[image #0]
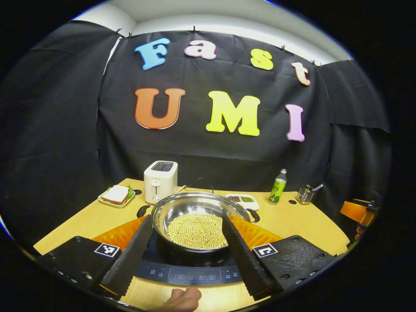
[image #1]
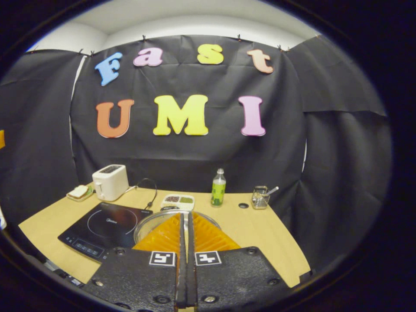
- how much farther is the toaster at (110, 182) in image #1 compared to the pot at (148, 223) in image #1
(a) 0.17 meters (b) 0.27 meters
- (a)
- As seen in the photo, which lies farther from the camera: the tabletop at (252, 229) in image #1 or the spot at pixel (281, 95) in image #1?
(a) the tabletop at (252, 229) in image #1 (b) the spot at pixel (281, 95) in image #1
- (b)
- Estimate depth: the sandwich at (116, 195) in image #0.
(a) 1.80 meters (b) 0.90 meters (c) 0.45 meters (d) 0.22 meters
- (c)
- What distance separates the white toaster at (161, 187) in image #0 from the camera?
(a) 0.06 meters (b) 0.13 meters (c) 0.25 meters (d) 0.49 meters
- (d)
